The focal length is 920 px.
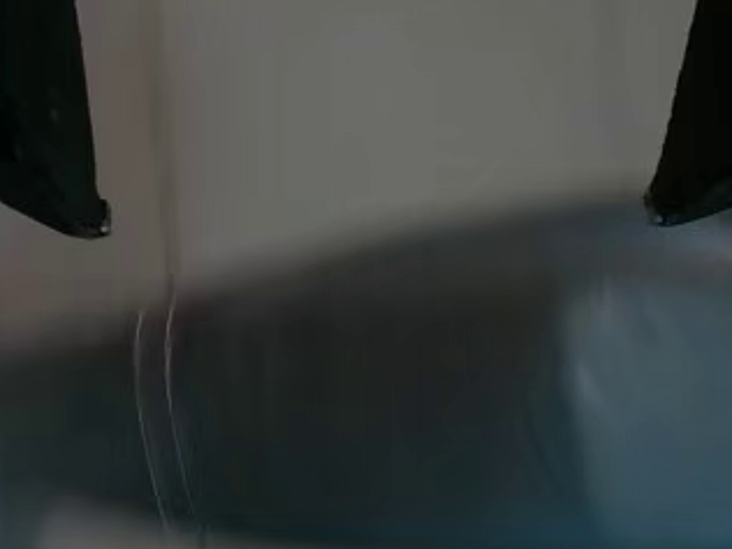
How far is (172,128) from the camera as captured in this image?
81.5cm

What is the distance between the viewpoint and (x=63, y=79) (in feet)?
0.291

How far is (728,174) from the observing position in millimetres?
100

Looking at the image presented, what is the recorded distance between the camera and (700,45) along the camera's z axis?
0.104 meters

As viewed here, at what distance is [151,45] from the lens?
82.0cm

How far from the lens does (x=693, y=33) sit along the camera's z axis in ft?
0.346

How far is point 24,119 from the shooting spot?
0.084m

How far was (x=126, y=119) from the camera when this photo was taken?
2.603 ft
